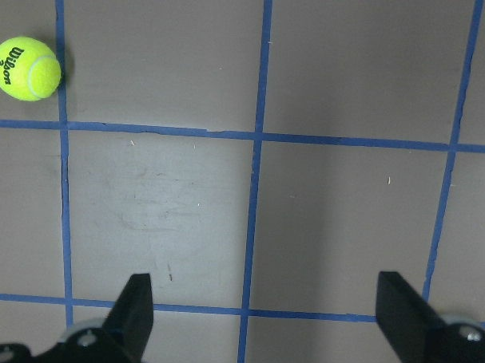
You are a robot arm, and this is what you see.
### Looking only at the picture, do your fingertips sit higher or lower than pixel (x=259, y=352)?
The fingertips are higher in the picture.

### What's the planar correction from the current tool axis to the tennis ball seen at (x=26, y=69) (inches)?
The in-plane displacement from the gripper axis to the tennis ball seen at (x=26, y=69) amounts to 9.2 in left and 4.5 in up.

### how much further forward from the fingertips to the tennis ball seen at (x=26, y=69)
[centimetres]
The tennis ball seen at (x=26, y=69) is 24.7 cm ahead.

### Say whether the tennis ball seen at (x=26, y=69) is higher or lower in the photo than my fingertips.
The tennis ball seen at (x=26, y=69) is higher in the photo.

